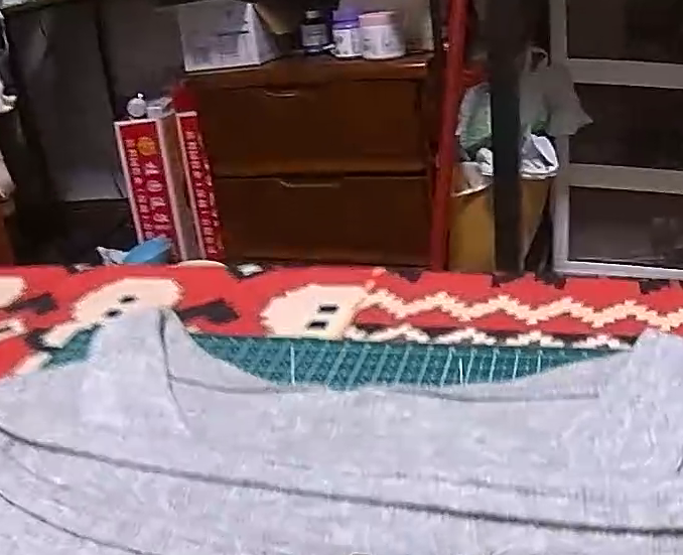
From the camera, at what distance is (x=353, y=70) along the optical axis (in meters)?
1.32

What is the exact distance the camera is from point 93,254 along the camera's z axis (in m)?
1.94

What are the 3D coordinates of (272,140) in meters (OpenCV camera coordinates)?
(-0.138, -0.273, 1.466)

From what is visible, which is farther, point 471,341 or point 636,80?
point 636,80

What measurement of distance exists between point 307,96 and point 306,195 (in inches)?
8.13

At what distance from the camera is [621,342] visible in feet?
1.11

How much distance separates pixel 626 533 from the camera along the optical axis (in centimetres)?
21.3

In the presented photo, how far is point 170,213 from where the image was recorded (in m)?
1.76

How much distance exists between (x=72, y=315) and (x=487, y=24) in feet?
2.77

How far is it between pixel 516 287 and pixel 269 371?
14.5 cm

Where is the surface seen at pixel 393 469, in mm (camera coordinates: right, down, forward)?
(18, 67, 256)

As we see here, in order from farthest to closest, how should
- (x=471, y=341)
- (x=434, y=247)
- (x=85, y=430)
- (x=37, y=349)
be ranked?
(x=434, y=247) → (x=37, y=349) → (x=471, y=341) → (x=85, y=430)

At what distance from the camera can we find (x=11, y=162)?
1689 millimetres

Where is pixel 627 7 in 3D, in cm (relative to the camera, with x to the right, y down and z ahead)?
(52.7, -53.3, 129.5)

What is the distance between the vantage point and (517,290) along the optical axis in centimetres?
39.9

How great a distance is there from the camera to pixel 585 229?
1.50 m

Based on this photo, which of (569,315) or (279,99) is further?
(279,99)

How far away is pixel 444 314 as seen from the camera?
1.266ft

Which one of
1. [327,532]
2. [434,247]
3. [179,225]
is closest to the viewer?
[327,532]

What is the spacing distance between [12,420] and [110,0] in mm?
1860

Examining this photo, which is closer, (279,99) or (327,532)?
(327,532)

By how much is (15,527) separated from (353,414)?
139mm

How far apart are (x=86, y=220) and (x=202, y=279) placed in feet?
5.92
